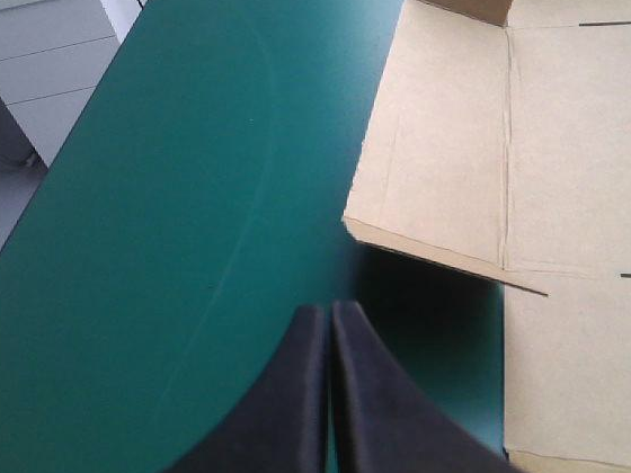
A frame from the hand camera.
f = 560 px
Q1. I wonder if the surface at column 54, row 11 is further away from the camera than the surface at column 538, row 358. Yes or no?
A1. yes

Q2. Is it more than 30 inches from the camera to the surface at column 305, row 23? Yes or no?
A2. no

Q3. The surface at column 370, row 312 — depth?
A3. 12.4 inches

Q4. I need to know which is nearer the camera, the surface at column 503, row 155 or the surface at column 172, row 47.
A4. the surface at column 503, row 155

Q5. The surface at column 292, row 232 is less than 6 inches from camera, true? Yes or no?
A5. no

